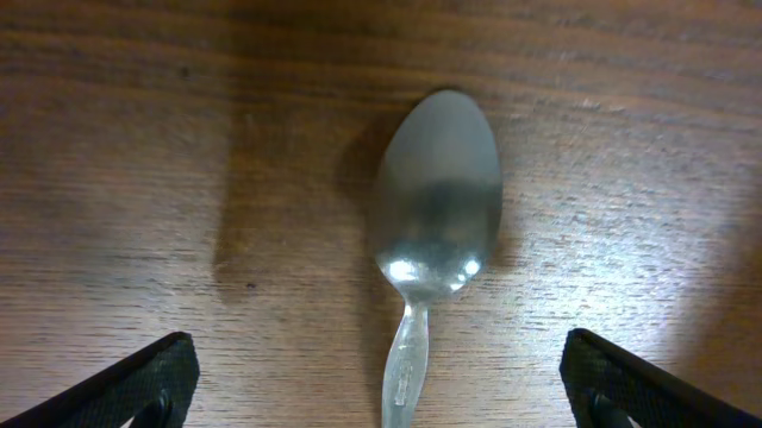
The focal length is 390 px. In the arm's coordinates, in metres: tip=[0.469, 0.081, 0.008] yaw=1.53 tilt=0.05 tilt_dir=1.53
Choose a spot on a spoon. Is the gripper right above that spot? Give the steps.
Spoon: at (437, 203)
Spot straight below the gripper: (376, 306)
Error right in the picture ≈ 0.011 m
Error up in the picture ≈ 0.039 m
Picture right, in the arm's axes = (cos(yaw), sin(yaw)) = (cos(1.53), sin(1.53)) = (0.041, 0.999)
Picture up, in the arm's axes = (-sin(yaw), cos(yaw)) = (-0.999, 0.041)
Move = error right · picture right + error up · picture up = 0.011 · (0.041, 0.999) + 0.039 · (-0.999, 0.041) = (-0.039, 0.013) m
New position = tip + move = (0.469, 0.081) + (-0.039, 0.013) = (0.430, 0.094) m
Length of the move = √((-0.039)² + 0.013²) = 0.041 m
Lined up (within 0.02 m)? 0.041 ≥ 0.02, so no
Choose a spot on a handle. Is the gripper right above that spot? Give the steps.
Handle: at (406, 362)
Spot straight below the gripper: (376, 306)
Error right in the picture ≈ 0.007 m
Error up in the picture ≈ -0.011 m
Picture right, in the arm's axes = (cos(yaw), sin(yaw)) = (cos(1.53), sin(1.53)) = (0.041, 0.999)
Picture up, in the arm's axes = (-sin(yaw), cos(yaw)) = (-0.999, 0.041)
Move = error right · picture right + error up · picture up = 0.007 · (0.041, 0.999) + (-0.011) · (-0.999, 0.041) = (0.011, 0.007) m
New position = tip + move = (0.469, 0.081) + (0.011, 0.007) = (0.480, 0.088) m
Length of the move = √(0.011² + 0.007²) = 0.013 m
Lined up (within 0.02 m)? 0.013 < 0.02, so yes
